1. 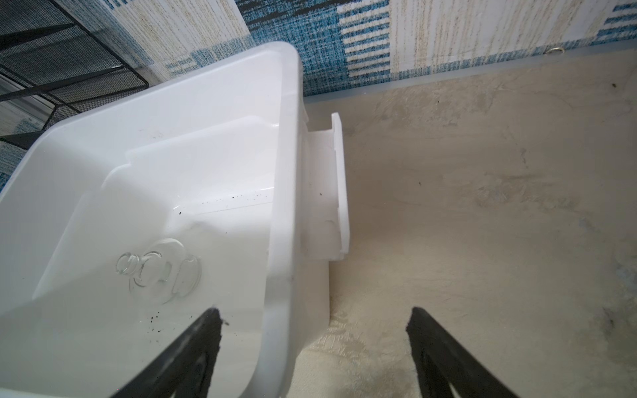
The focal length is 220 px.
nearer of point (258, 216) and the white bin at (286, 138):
The white bin at (286, 138)
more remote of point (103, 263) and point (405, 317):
Point (103, 263)
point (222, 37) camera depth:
15 inches
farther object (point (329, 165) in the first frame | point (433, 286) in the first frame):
Point (433, 286) in the first frame
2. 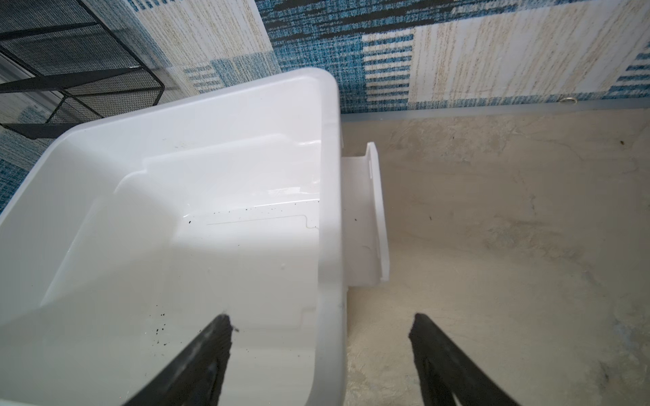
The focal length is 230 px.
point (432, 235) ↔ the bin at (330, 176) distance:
8 inches
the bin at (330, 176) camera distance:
6 inches
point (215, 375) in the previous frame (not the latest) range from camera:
10 inches
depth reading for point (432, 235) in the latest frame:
11 inches
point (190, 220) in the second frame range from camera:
15 inches
